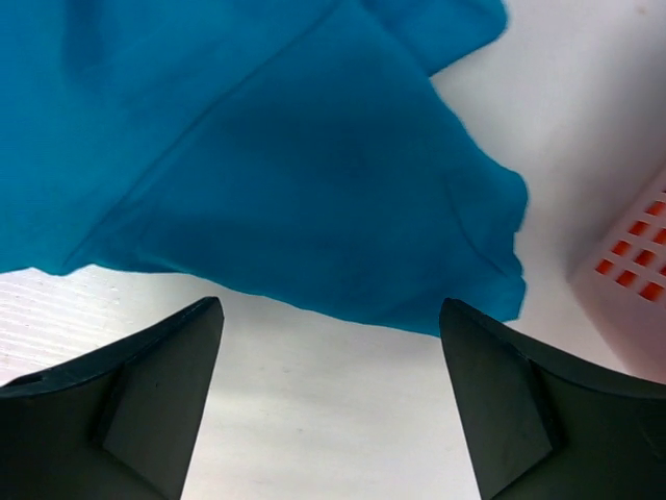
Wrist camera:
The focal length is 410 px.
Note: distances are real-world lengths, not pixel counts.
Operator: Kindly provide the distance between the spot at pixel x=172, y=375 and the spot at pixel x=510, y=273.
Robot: roughly 151 millimetres
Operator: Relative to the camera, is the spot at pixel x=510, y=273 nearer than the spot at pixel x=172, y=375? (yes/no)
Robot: no
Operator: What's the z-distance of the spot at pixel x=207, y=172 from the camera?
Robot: The spot at pixel x=207, y=172 sits about 146 millimetres away.
